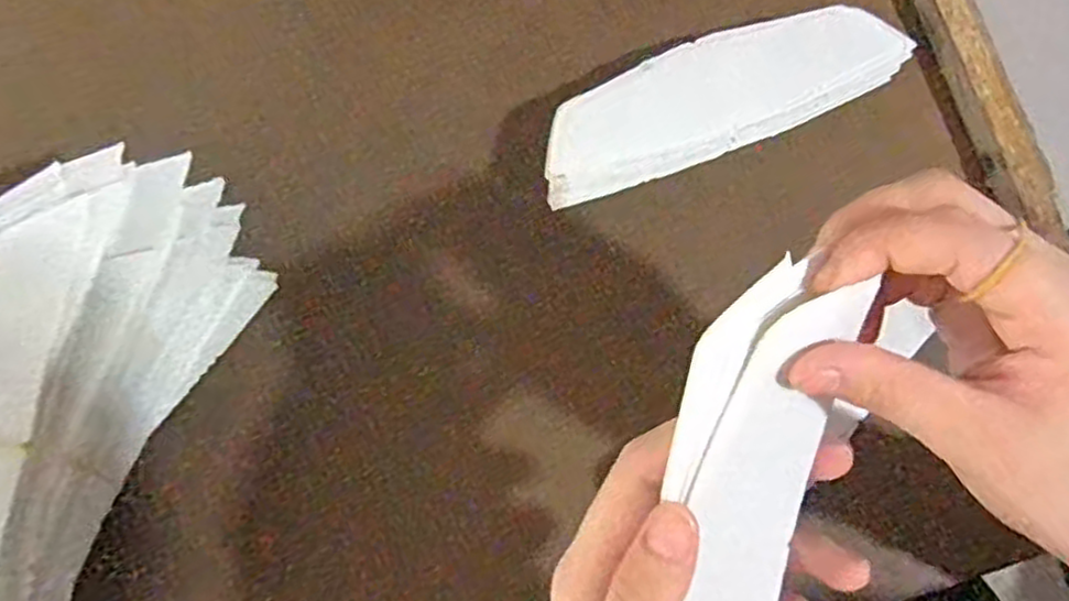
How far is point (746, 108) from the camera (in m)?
0.383
